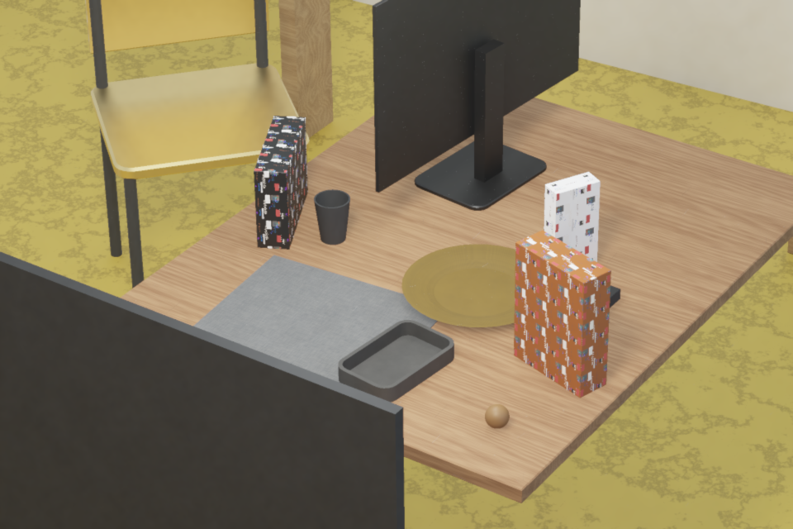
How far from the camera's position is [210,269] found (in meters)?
4.361

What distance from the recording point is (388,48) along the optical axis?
167.31 inches

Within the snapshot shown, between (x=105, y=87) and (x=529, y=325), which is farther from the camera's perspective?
(x=105, y=87)

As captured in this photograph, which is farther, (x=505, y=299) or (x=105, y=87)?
(x=105, y=87)

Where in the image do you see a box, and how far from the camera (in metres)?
(281, 182), 4.339 metres

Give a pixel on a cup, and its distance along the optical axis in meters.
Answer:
[332, 215], 4.381 meters

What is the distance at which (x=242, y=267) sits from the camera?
171.83 inches

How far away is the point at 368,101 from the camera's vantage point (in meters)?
6.568

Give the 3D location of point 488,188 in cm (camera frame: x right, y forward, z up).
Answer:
(17.2, 456.7, 14.1)

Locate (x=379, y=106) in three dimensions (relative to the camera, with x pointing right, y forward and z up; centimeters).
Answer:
(-3.0, 428.8, 27.7)

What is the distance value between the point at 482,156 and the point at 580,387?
700mm

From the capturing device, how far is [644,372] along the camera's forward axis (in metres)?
4.085

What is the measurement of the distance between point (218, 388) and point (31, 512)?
57.2 cm

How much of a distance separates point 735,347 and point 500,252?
53.16 inches

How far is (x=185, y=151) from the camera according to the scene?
5.422 metres

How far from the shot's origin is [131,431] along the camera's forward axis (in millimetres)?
3711

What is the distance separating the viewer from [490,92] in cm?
449.6

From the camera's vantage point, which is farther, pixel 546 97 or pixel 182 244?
pixel 546 97

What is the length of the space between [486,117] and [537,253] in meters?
0.605
